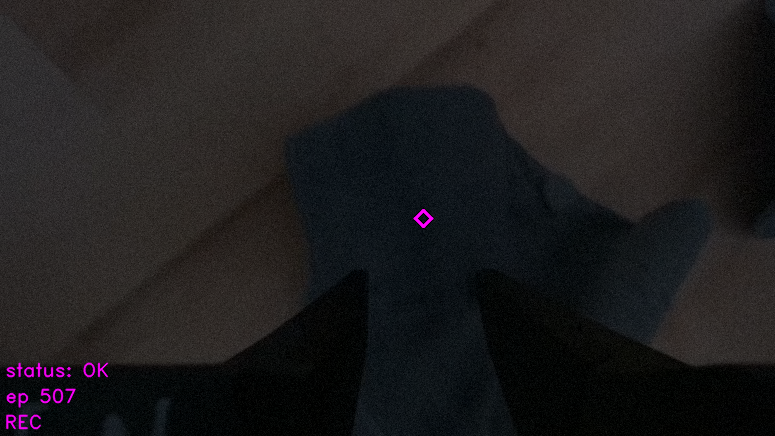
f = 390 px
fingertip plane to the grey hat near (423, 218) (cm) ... 3.4
